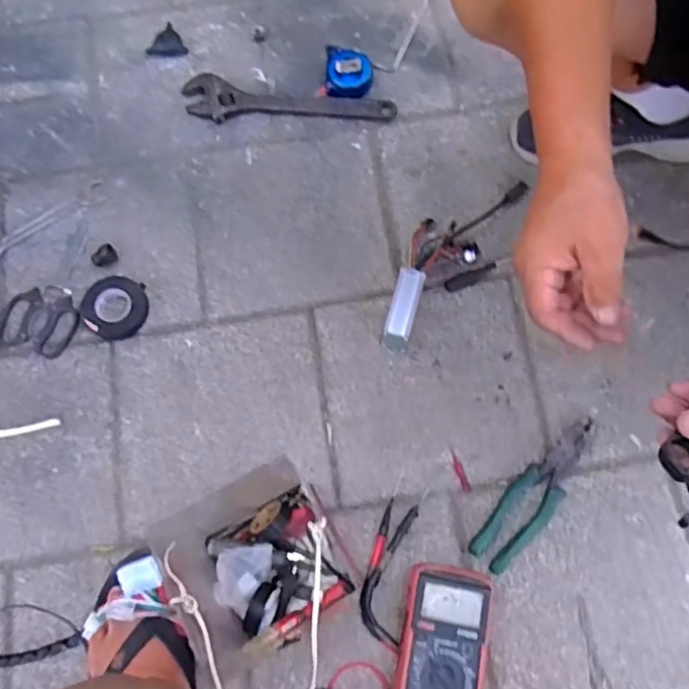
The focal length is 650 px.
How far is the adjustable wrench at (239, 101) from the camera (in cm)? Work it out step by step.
Edge pixels: (180, 88), (390, 120)
Physical size across the line of sight ≈ 29.4 cm
Size in pixels = √((390 − 180)² + (120 − 88)²) = 212 px
Depth = focal length × physical size / size in pixels = 650 × 29.4 / 212 = 90.1 cm
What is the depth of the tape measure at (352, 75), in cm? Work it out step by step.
Edge pixels: (348, 48), (348, 98)
Physical size across the line of sight ≈ 6.9 cm
Size in pixels = 98 − 48 = 50 px
Depth = focal length × physical size / size in pixels = 650 × 6.9 / 50 = 89.7 cm
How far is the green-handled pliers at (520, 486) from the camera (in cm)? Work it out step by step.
Edge pixels: (593, 423), (489, 563)
Physical size across the line of sight ≈ 19.5 cm
Size in pixels = √((593 − 489)² + (563 − 423)²) = 174 px
Depth = focal length × physical size / size in pixels = 650 × 19.5 / 174 = 72.8 cm
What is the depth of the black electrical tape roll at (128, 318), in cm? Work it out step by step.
Edge pixels: (78, 308), (149, 308)
Physical size across the line of sight ≈ 8.8 cm
Size in pixels = 149 − 78 = 71 px
Depth = focal length × physical size / size in pixels = 650 × 8.8 / 71 = 80.6 cm
